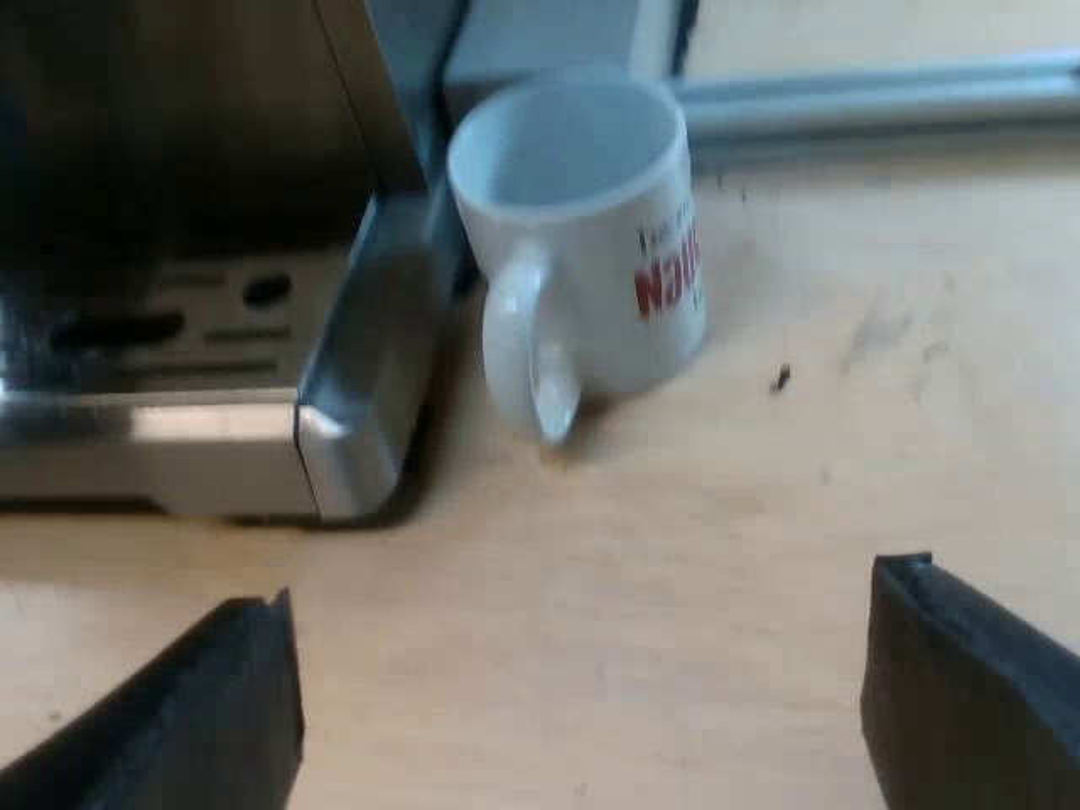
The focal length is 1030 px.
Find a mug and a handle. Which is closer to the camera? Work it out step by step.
Mug: at (567, 167), depth ≈ 37.9 cm
Handle: at (534, 383), depth ≈ 33.4 cm
Depths: 33.4 < 37.9
Closer: handle
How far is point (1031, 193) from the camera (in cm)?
41.8
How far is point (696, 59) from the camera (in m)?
0.532
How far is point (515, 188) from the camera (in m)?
0.374
